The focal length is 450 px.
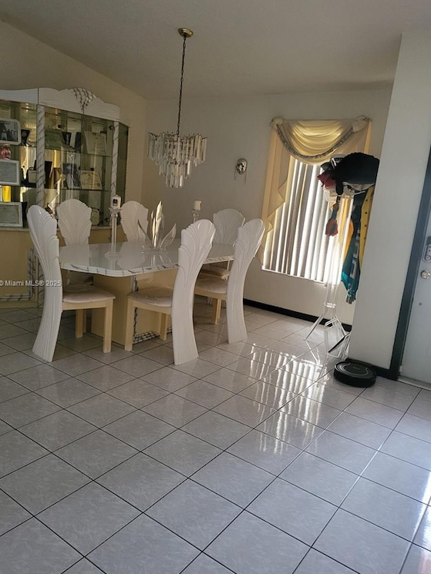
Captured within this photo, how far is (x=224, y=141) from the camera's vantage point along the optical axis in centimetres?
537

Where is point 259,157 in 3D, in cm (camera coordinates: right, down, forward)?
(50, -148, 513)

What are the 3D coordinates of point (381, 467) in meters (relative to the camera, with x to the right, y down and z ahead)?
(0.89, 0.96, 2.42)

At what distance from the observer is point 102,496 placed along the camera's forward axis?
1.97m

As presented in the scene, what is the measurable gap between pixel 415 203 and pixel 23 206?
11.7 ft

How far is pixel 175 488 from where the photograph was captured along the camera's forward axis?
6.77ft

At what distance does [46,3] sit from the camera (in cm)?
366

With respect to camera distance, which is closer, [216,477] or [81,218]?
[216,477]

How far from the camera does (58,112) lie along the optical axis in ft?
14.7

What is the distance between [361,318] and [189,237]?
1570 mm

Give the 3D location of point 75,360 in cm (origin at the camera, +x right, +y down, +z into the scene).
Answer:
(-105, 55, 335)

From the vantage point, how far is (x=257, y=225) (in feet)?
12.7

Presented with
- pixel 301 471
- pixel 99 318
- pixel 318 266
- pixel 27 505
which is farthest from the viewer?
pixel 318 266

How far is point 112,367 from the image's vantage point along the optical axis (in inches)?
130

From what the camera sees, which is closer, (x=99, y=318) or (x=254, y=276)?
(x=99, y=318)

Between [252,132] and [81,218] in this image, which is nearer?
[81,218]

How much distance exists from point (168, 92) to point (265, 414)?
14.1 feet

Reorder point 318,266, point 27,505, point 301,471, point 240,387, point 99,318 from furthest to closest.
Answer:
point 318,266 → point 99,318 → point 240,387 → point 301,471 → point 27,505

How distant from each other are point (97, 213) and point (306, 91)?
2.63 metres

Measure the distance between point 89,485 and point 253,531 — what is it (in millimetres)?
750

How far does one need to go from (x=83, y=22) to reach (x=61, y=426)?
341 cm

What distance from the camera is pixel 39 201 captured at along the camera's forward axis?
176 inches

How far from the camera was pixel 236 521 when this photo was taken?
1.91 metres
